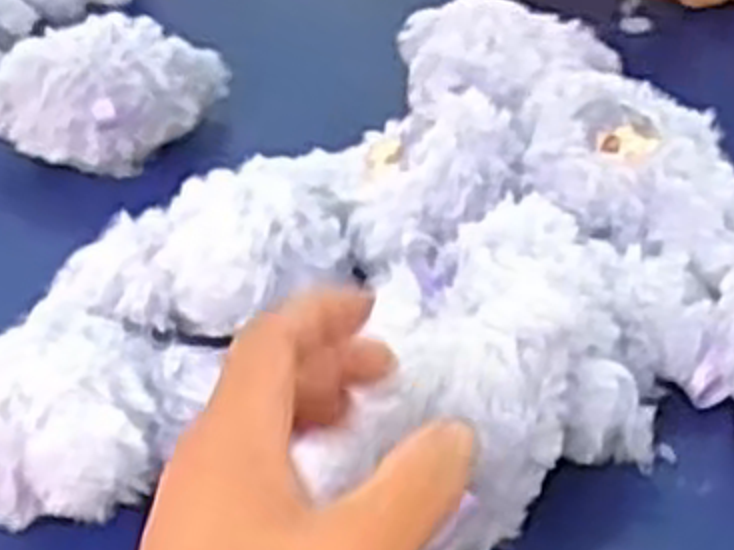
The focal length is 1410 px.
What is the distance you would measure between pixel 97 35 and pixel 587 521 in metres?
0.37

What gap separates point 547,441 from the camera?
1.656 feet

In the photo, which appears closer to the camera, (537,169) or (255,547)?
(255,547)

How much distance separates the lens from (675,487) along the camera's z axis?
0.54m

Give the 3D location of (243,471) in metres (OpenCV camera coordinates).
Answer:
(-0.032, 0.051, 0.368)

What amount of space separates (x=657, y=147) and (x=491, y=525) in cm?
23.0

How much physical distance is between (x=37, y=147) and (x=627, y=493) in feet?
1.21

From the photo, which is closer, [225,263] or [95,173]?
[225,263]

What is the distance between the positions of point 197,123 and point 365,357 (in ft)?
1.15

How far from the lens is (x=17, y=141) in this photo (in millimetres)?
743

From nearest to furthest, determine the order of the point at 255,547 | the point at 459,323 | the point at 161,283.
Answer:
the point at 255,547
the point at 459,323
the point at 161,283

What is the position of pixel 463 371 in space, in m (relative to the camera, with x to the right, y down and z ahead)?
(0.034, 0.034, 0.493)

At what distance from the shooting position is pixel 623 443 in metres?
0.54

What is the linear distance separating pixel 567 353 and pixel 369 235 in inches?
5.07

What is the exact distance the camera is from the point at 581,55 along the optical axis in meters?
0.73

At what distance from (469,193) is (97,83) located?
216 millimetres

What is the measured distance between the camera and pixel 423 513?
1.212 ft

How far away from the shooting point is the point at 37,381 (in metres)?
0.51

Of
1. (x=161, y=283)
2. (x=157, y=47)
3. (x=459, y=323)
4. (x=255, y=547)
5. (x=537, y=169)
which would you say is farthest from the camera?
(x=157, y=47)

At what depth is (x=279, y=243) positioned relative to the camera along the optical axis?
22.37 inches

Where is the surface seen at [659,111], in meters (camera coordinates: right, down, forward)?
(0.140, -0.079, 0.676)

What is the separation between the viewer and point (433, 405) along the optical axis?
0.48 m

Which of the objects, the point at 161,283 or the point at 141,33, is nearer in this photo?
the point at 161,283
